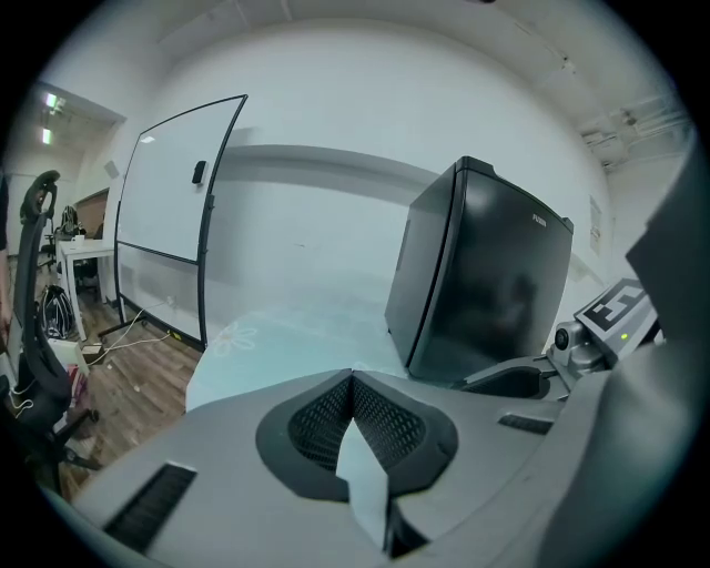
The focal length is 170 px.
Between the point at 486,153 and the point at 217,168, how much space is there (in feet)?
4.530

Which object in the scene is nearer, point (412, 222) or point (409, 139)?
point (412, 222)

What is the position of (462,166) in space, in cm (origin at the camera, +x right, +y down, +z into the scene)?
(20.0, -22.2, 24.7)

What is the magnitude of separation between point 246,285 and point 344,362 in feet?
2.873

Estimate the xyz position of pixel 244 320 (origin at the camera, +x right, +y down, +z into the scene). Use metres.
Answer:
(-0.333, 0.107, 0.442)

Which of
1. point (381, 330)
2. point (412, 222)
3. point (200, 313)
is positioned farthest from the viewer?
point (200, 313)

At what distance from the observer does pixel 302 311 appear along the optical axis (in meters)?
0.605

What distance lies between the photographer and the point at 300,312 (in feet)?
1.949

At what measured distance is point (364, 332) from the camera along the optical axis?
55.3 cm

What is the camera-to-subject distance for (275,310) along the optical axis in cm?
56.0

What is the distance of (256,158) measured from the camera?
0.784m

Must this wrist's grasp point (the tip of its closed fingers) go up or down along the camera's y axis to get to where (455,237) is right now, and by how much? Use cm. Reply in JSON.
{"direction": "up", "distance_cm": 13.6}

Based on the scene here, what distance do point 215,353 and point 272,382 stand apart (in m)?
0.150

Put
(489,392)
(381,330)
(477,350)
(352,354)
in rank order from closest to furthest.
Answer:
(489,392), (477,350), (352,354), (381,330)

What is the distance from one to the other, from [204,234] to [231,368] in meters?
0.678

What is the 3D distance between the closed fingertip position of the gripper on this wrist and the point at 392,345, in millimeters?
417

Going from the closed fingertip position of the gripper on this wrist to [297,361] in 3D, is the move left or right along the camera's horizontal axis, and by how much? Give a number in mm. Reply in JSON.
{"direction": "left", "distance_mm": 137}

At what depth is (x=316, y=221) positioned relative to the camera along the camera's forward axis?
2.861ft

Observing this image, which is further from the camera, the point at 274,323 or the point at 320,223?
the point at 320,223

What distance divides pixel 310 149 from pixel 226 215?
2.139 ft

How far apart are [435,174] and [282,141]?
2.559ft

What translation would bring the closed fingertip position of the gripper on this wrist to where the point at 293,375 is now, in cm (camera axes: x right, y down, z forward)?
(-13.2, 12.9, 18.9)

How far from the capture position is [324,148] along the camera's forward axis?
663 millimetres

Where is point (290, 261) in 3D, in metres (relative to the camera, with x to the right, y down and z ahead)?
(-0.374, -0.131, 0.911)

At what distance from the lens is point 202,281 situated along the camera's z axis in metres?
0.630

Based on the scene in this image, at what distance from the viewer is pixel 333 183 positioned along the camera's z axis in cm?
83.4

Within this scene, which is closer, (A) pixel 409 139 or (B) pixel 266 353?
(B) pixel 266 353
